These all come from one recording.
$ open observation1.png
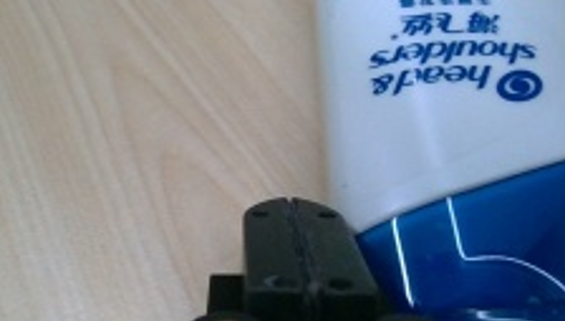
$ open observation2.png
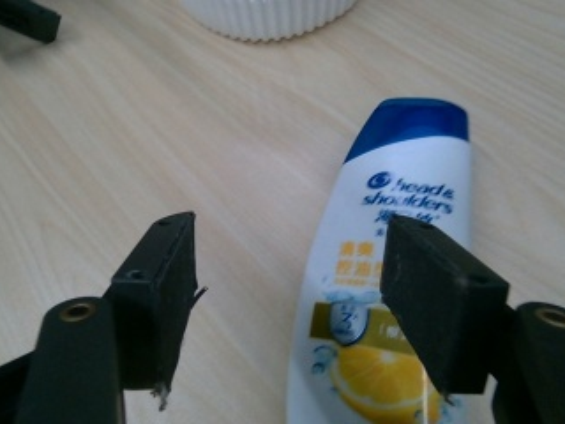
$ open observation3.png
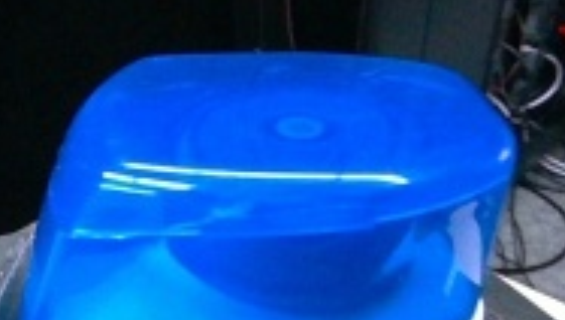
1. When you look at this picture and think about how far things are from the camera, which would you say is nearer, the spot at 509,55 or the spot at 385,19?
The spot at 385,19.
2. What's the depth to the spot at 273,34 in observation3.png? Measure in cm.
136.5 centimeters.
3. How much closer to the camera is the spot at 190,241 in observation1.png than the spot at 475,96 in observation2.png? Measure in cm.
7.8 centimeters.
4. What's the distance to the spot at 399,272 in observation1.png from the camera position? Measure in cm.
8.8 centimeters.
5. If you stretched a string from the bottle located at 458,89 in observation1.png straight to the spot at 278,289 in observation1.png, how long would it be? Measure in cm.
5.8 centimeters.
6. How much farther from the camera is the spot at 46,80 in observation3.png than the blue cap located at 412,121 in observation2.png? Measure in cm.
76.0 centimeters.
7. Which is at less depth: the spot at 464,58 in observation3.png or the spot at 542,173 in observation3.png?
The spot at 464,58 in observation3.png.
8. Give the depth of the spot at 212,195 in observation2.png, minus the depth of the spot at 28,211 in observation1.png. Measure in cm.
5.2 centimeters.
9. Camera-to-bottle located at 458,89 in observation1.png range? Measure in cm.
11.0 centimeters.
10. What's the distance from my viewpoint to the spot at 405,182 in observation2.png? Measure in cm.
15.4 centimeters.
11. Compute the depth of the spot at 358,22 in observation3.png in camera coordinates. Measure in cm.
142.0 centimeters.
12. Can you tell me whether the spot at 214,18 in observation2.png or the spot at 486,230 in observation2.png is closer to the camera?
The spot at 486,230 in observation2.png.
